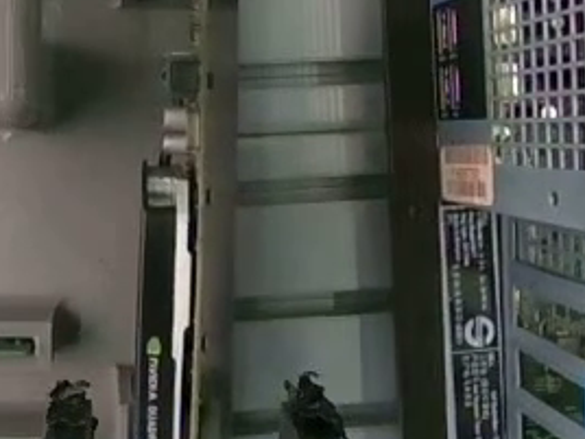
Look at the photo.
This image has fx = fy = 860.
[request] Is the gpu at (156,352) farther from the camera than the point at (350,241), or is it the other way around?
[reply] The point at (350,241).
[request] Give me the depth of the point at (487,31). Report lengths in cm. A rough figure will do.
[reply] Approximately 25cm.
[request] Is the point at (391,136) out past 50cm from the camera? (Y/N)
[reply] N.
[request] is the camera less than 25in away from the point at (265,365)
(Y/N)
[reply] Y.
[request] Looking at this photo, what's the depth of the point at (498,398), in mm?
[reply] Approximately 301mm.
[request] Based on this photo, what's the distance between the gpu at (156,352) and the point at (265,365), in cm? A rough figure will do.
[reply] Approximately 9cm.
